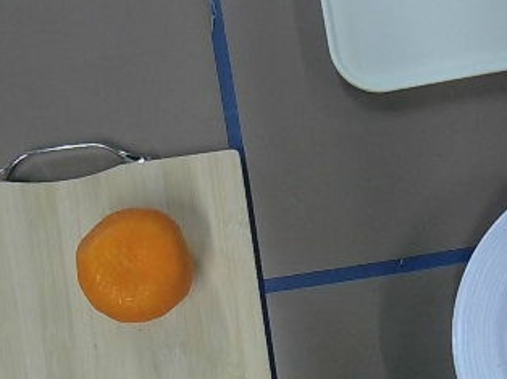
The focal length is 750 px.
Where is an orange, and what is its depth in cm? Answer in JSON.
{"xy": [134, 263], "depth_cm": 44.7}
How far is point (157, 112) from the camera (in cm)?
51.6
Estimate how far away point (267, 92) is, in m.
0.515
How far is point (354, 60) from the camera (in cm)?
50.9
